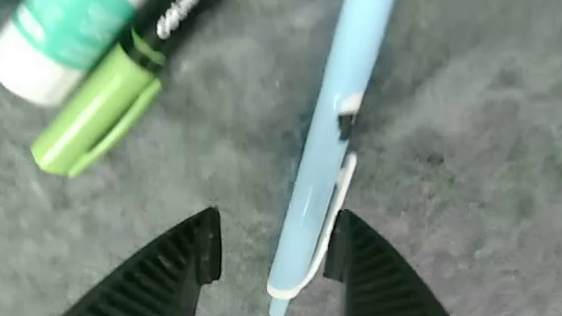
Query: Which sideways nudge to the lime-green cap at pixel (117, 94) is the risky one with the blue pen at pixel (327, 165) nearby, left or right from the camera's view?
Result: right
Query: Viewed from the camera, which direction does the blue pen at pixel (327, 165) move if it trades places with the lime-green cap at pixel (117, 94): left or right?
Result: left
